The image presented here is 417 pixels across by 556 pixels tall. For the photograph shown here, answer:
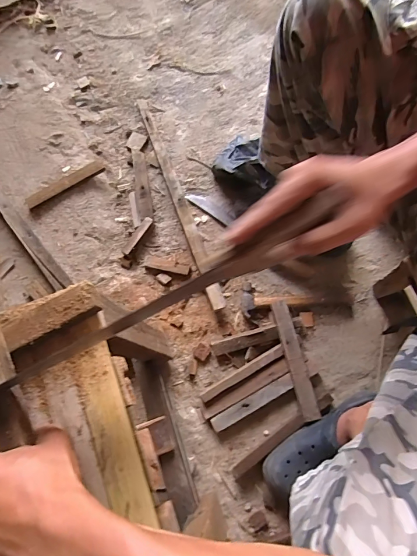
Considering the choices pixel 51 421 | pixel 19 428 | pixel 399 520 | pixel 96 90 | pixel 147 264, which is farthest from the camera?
pixel 96 90

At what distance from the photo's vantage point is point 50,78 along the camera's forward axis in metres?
1.008

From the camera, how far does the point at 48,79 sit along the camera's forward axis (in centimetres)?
100.4

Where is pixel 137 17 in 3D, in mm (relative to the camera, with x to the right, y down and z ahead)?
(-222, -811, 1084)

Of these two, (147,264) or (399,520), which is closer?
(399,520)

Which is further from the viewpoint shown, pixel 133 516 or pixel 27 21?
pixel 27 21

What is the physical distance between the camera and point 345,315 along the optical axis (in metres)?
0.774

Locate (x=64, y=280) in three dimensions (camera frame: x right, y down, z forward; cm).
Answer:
(-32.5, 0.6, 78.5)

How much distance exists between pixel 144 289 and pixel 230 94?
0.604 m

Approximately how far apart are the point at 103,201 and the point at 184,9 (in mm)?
700

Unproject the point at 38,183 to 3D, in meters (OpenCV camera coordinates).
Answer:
(-0.438, -0.243, 0.898)

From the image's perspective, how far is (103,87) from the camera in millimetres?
1005

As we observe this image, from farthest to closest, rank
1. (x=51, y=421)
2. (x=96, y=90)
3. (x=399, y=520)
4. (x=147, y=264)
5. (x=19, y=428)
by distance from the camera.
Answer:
(x=96, y=90)
(x=147, y=264)
(x=51, y=421)
(x=19, y=428)
(x=399, y=520)

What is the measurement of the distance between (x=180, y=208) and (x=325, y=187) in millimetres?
610

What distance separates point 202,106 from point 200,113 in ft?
0.080

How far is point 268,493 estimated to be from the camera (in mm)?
683

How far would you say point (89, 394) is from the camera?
1.140 feet

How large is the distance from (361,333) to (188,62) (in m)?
0.895

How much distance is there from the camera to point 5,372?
318 millimetres

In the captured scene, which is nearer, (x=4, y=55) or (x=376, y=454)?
(x=376, y=454)

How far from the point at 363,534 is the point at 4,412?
0.308m

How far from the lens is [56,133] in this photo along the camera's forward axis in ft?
3.071

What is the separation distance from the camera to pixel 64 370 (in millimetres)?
355
